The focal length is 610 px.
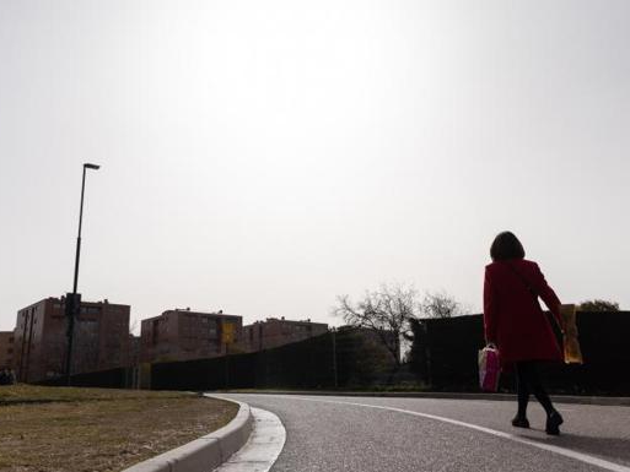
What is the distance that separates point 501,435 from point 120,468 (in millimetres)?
3505

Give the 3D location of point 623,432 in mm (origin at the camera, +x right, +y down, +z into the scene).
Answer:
(2943, 1879, 5838)

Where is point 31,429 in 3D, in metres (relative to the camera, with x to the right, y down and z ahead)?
(-3.18, 2.18, 6.76)

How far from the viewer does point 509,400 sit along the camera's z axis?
1309 centimetres

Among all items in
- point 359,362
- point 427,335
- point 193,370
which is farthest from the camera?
point 193,370

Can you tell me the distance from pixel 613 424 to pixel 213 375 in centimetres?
3409

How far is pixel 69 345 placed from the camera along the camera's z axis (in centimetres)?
2373

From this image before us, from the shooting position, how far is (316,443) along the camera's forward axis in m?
5.63

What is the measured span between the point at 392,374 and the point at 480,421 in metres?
15.4

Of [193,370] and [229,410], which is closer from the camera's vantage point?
[229,410]

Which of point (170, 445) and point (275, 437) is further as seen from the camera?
point (275, 437)

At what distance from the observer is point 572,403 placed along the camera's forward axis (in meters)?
11.8

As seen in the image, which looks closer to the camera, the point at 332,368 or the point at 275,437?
the point at 275,437

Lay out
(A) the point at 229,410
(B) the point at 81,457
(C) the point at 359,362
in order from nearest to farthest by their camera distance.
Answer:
(B) the point at 81,457 < (A) the point at 229,410 < (C) the point at 359,362

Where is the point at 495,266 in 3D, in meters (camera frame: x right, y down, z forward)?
(1.86, 0.32, 6.28)

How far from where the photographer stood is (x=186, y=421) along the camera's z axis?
7.36 meters

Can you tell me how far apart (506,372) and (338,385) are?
373 inches

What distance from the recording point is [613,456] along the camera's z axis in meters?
4.34

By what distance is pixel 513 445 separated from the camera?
4.91 meters

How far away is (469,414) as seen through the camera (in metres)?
8.03

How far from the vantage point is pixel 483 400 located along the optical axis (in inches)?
535

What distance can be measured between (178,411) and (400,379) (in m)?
13.5

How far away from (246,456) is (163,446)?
784mm
